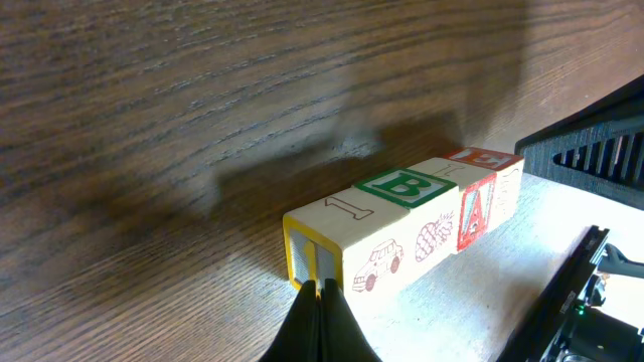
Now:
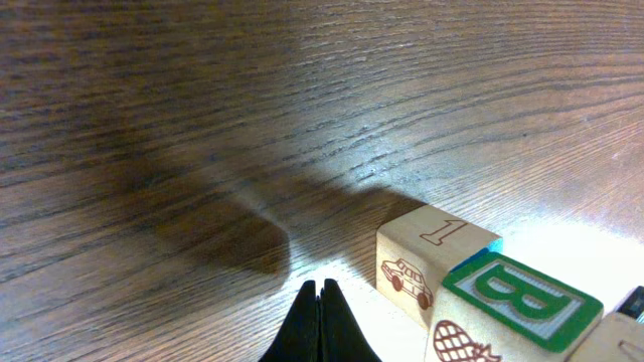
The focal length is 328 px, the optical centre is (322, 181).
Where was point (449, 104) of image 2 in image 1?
[318, 63]
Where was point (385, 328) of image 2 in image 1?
hidden
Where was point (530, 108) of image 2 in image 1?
[429, 60]
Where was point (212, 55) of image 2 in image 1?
out of view
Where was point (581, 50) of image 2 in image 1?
out of view
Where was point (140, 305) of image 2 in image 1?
out of view
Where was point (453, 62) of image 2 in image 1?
[311, 15]
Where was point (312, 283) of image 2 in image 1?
on the gripper
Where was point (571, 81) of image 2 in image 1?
[474, 28]
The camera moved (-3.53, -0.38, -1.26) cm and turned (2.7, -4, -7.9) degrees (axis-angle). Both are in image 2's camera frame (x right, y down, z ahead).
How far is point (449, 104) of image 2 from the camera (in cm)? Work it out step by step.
Match in image 1: (318, 63)
Lens distortion: small
With the camera's turn undone = (318, 63) rotated by (-2.7, 4, 7.9) degrees = (356, 82)
Disparity in x = 356 − 449 = -93 px
Pixels from centre = 356 − 322 = 34 px
Depth = (focal length × move right − pixels from centre × move ahead) ÷ disparity = (328 × (-3.53) − 34 × (-1.26)) ÷ (-93) = (-1157.84 − (-42.84)) ÷ (-93) = -1115 ÷ (-93) = 12.0 cm
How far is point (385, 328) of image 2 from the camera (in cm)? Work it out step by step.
Match in image 1: hidden, so can't triangulate
Depth by eye ≈ 13.8 cm
